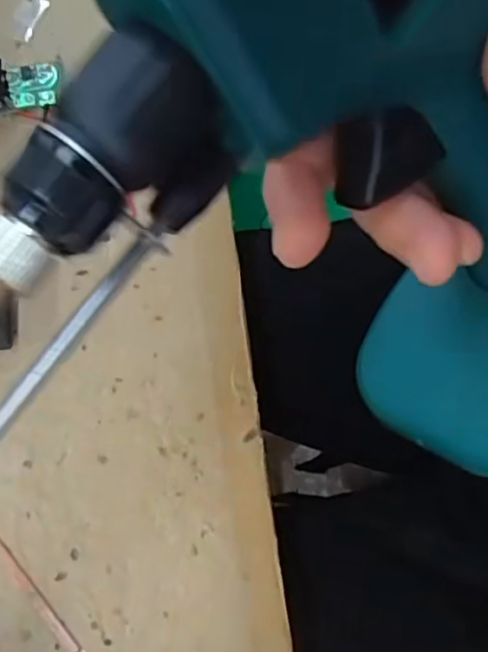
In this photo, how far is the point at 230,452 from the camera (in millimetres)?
207

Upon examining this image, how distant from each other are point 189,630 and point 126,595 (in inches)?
0.81

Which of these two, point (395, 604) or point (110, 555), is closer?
point (110, 555)

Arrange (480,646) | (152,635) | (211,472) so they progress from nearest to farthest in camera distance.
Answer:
(152,635) → (211,472) → (480,646)

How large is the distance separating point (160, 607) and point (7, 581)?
0.046 meters

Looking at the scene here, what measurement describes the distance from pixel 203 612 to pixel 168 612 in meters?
0.010

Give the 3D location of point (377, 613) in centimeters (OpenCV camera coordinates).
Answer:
(7.2, 15.7, 35.6)

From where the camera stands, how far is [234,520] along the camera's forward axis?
0.649ft

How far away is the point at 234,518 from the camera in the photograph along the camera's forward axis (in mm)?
198

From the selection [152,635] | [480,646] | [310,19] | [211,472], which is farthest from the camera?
[480,646]

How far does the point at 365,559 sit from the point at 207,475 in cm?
20.9

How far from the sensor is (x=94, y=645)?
178 mm

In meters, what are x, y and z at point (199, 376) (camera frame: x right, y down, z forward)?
(-0.015, 0.017, 0.216)

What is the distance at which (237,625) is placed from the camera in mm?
185

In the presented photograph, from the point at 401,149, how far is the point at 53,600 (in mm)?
154

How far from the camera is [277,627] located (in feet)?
0.615

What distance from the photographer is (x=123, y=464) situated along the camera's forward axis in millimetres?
202

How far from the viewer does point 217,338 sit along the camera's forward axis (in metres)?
0.220

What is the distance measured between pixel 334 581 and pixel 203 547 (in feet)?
0.674

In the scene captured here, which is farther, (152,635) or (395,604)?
(395,604)

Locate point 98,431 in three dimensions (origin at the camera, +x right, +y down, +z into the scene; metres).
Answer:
(-0.047, 0.034, 0.204)

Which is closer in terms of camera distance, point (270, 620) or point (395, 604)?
point (270, 620)

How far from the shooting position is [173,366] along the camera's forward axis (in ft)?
0.709
